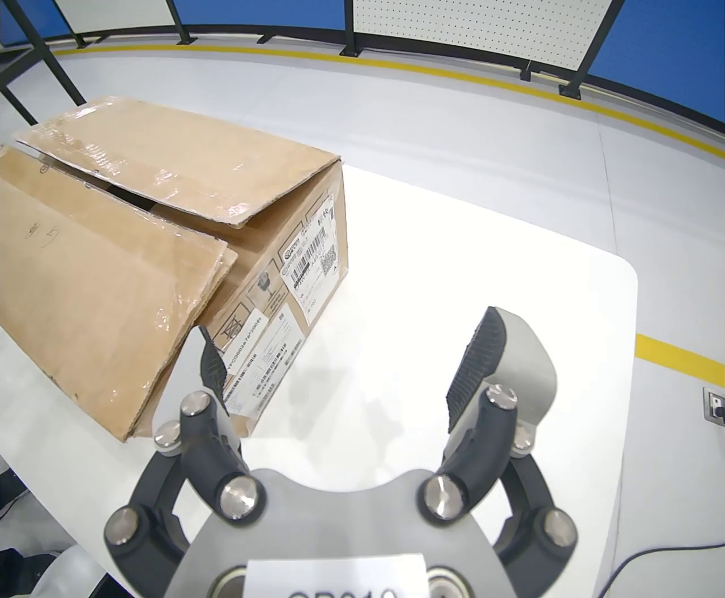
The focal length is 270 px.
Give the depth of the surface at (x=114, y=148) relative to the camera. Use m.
The surface at (x=114, y=148) sits about 0.23 m away.

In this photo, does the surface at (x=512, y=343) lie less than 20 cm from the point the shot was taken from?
Yes.

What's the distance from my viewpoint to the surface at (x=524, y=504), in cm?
It's roughly 7 cm from the lens.

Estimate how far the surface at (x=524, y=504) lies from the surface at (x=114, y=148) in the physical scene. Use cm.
Best guess: 35 cm.

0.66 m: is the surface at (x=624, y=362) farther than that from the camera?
No.

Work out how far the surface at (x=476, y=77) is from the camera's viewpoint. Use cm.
Somewhere near 176 cm.

